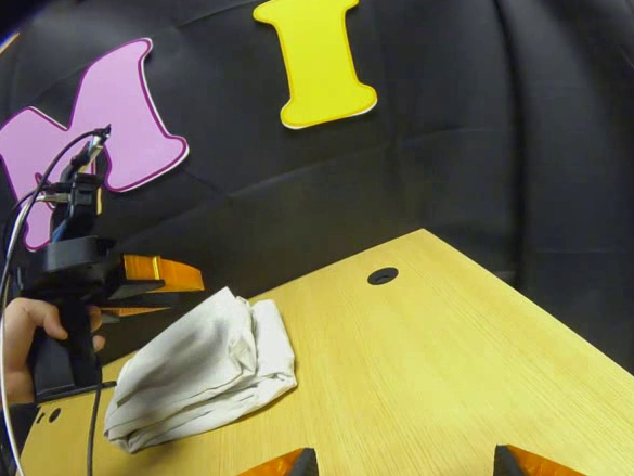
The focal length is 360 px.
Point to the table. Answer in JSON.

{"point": [463, 383]}

